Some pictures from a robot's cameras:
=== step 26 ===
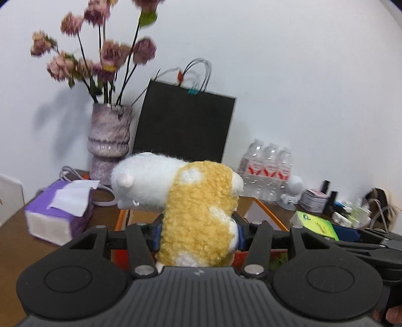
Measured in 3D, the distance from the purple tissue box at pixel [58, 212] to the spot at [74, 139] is 44 cm.
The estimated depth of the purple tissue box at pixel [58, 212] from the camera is 24 cm.
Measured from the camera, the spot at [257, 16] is 51 cm away.
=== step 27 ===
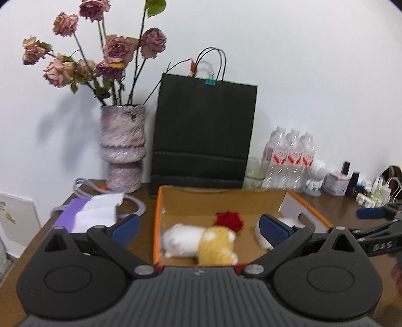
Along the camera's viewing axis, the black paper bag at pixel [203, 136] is 47 cm out.
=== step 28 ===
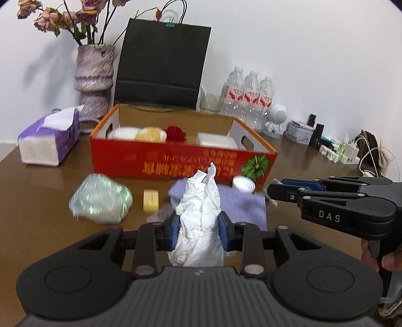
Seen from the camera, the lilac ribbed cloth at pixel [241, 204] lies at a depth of 27 cm.
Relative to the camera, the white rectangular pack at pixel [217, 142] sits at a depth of 40 cm.
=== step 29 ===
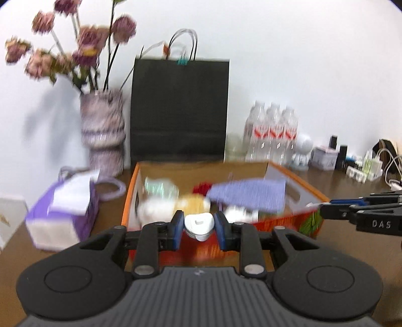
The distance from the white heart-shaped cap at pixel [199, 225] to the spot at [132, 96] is 41 cm.
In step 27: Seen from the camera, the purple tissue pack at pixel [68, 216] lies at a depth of 24 cm.
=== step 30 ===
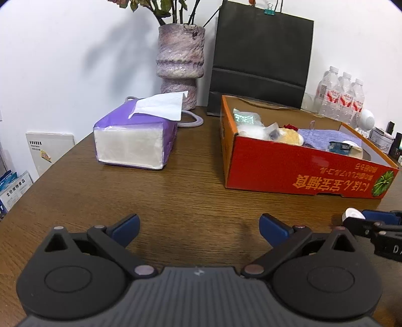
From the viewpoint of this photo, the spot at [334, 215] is 20 cm away.
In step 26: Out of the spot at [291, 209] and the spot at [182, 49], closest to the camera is the spot at [182, 49].
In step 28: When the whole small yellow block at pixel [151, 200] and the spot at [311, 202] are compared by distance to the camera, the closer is the spot at [311, 202].
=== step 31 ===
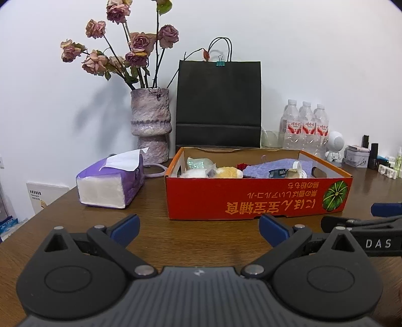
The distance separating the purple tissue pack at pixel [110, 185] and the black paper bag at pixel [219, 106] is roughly 38 cm.
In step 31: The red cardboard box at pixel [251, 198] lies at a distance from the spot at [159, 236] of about 14 cm.
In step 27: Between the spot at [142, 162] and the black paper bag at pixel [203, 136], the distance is 21 cm.
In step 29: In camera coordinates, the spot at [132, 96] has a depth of 43 cm.
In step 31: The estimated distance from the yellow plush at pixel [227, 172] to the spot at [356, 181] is 44 cm.
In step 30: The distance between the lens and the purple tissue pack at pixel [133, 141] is 23 cm.
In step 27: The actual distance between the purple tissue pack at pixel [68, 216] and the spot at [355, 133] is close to 105 cm.
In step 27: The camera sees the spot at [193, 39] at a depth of 47 cm.
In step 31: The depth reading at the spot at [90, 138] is 69 cm.
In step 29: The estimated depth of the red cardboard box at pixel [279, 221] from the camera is 24 cm.
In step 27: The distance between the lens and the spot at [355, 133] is 64 cm.
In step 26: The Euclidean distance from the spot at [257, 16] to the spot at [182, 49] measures 33 cm.
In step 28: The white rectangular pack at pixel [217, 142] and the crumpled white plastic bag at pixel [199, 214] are 28 cm apart.
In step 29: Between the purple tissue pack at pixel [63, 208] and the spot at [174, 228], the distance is 21 cm.
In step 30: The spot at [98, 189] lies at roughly 21 cm from the camera.
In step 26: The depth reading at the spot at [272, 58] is 56 cm.
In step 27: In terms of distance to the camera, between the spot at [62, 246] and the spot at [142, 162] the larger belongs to the spot at [142, 162].
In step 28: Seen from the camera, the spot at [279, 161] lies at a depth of 49 cm.
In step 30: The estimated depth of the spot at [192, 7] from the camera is 41 cm.
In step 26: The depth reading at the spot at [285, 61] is 57 cm.
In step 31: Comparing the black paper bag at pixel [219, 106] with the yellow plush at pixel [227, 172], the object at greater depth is the black paper bag.
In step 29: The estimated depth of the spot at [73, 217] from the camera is 21 cm.
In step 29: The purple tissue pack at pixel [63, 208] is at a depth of 21 cm.
